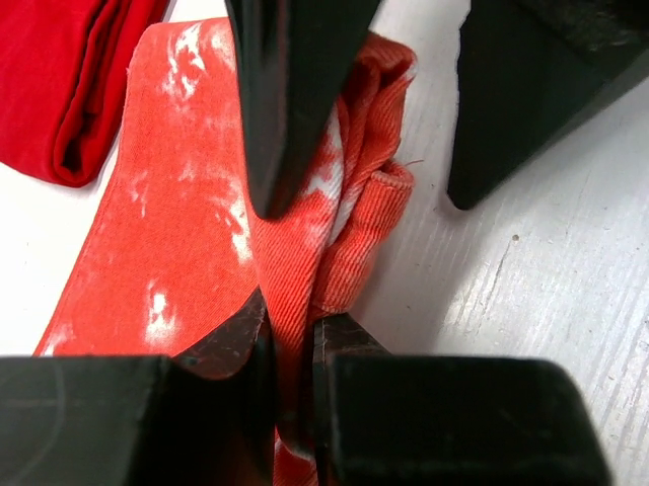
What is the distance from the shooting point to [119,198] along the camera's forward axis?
201 millimetres

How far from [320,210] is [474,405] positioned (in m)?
0.070

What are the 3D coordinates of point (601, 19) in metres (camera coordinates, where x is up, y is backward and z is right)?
(0.063, -0.109, 0.079)

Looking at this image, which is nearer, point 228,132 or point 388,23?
point 228,132

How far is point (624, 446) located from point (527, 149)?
0.348 feet

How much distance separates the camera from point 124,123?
0.201 m

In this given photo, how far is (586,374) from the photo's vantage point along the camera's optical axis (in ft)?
0.465

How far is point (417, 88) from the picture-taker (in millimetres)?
189

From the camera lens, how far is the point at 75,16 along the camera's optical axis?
0.284m

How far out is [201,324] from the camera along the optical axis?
0.530 ft

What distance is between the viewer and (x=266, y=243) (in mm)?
105

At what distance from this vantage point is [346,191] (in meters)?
0.102

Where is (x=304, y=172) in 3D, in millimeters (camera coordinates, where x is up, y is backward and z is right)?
(17, -91, -3)

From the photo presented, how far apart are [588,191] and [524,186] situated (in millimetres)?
22

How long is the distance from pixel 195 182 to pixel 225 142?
0.079 feet

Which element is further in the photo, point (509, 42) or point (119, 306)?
point (119, 306)

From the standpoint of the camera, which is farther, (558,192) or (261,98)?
(558,192)
